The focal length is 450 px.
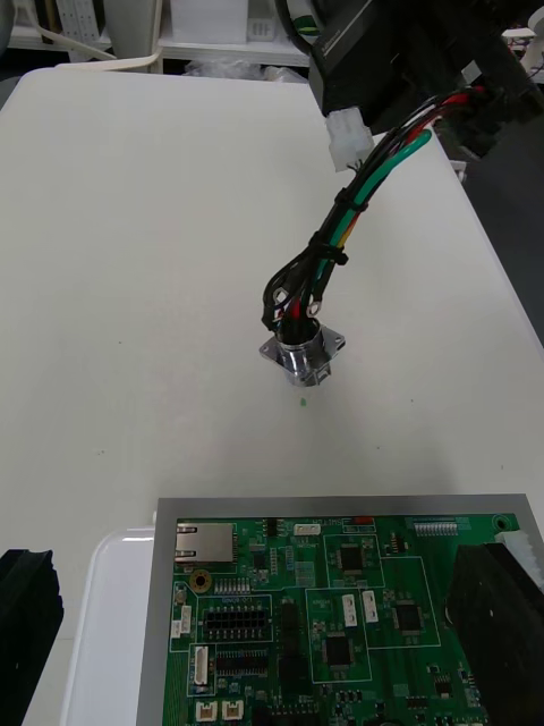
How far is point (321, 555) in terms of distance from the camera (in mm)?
207

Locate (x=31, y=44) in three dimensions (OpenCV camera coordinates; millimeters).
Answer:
(-1101, -1472, 2045)

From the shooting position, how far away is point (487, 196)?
2.152 metres

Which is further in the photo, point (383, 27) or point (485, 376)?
point (485, 376)

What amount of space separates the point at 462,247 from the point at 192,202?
370 millimetres

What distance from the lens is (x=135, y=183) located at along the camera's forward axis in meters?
0.618

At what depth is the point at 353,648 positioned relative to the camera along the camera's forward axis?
18.6cm

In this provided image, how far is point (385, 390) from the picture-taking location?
0.458 metres

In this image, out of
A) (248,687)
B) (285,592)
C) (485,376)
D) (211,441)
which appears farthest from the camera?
(485,376)

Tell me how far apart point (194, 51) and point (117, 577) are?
2559 millimetres

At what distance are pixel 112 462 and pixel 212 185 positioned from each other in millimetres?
416

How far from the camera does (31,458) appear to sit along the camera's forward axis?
1.259ft

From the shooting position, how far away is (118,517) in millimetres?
366

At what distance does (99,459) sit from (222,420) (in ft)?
0.378

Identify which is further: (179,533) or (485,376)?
(485,376)

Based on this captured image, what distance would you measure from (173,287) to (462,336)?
1.096 feet

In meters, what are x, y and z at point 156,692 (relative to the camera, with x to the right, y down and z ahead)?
(-0.044, 0.130, 0.173)

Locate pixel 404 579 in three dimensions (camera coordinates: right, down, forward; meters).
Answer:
(0.063, 0.101, 0.204)

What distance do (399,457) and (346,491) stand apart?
6.3 centimetres

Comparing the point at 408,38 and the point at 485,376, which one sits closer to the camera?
the point at 408,38

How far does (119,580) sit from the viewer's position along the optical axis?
0.760 ft

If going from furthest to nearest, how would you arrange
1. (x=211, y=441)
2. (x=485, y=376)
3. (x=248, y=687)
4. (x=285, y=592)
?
(x=485, y=376) → (x=211, y=441) → (x=285, y=592) → (x=248, y=687)

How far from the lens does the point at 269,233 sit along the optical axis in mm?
575
